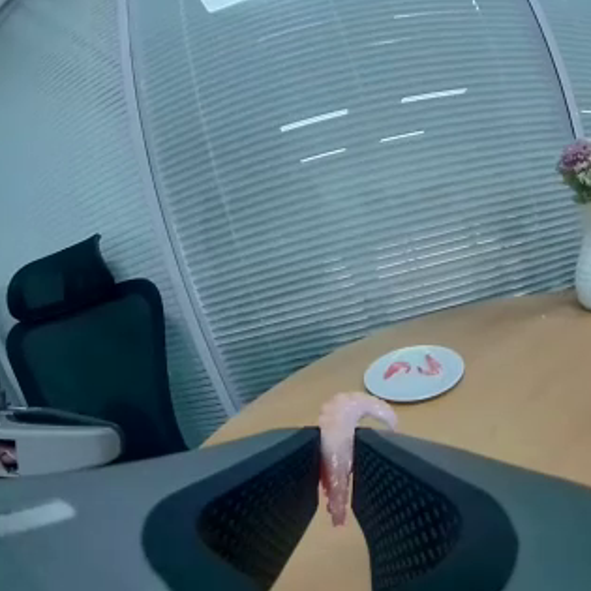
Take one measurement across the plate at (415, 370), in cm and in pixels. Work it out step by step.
True size ≈ 14.8 cm
Edges: (364, 374), (462, 374)
Size in pixels = 462 - 364 = 98 px
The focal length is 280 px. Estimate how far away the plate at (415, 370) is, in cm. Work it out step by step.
Depth = focal length * true size / size in pixels = 280 * 14.8 / 98 = 42.3 cm
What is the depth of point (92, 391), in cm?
54.1
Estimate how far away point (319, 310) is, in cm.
68.3
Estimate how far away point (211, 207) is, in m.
0.634
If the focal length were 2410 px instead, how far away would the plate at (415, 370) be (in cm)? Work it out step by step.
Depth = focal length * true size / size in pixels = 2410 * 14.8 / 98 = 364.0 cm
